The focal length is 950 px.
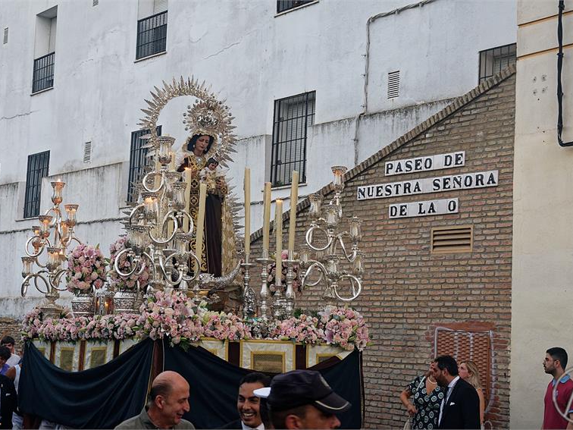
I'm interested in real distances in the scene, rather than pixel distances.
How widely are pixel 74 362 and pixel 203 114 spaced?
3390mm

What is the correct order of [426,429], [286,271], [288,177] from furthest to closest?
[288,177] → [286,271] → [426,429]

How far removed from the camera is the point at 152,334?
9.30 meters

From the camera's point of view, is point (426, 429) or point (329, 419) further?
point (426, 429)

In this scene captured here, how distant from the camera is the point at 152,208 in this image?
9721 mm

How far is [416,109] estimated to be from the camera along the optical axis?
15817 millimetres

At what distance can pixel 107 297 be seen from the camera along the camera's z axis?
10644 millimetres

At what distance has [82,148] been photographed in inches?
928

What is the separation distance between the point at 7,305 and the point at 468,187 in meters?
16.1

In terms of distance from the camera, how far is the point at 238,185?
19048mm

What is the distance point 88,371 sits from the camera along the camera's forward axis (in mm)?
9988

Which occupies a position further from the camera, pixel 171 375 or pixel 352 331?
pixel 352 331

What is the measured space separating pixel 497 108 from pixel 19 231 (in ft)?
53.4

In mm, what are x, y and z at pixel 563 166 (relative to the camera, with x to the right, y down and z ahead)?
(3237, -567, 11042)

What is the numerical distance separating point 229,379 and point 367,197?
15.1 feet

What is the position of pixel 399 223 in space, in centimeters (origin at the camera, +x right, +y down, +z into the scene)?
(155, 12, 1305)

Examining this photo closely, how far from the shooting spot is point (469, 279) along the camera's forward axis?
12.1 m

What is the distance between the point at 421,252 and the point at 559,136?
104 inches

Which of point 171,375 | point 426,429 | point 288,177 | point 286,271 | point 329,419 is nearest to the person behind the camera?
point 329,419

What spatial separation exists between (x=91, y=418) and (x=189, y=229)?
7.31ft

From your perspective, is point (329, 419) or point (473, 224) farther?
point (473, 224)

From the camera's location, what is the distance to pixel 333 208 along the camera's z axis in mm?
10741

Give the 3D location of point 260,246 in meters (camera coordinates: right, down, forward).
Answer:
(-0.41, 0.50, 14.85)
